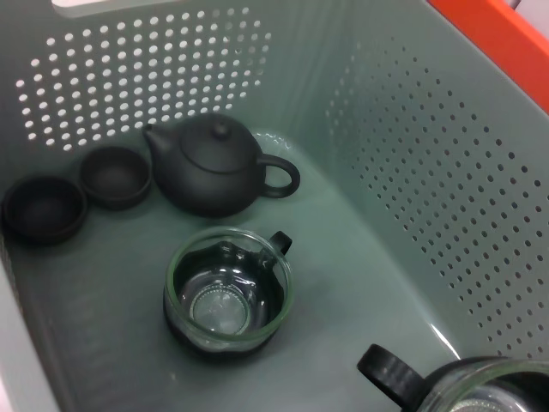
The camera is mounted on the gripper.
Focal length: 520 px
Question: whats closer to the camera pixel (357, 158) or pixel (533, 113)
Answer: pixel (533, 113)

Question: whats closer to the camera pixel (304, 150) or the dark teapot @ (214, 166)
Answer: dark teapot @ (214, 166)

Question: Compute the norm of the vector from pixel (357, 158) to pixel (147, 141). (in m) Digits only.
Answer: 0.155

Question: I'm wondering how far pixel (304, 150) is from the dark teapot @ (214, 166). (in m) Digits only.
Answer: 0.115

